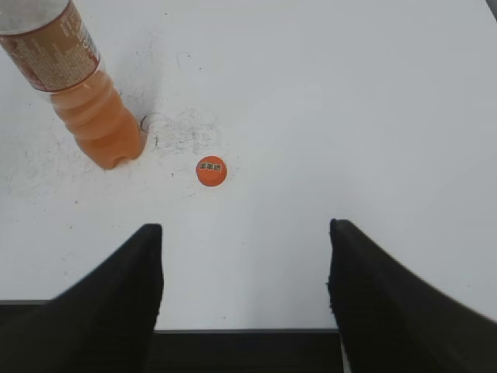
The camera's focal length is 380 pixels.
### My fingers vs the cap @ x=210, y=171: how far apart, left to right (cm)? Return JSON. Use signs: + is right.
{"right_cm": -3.1}

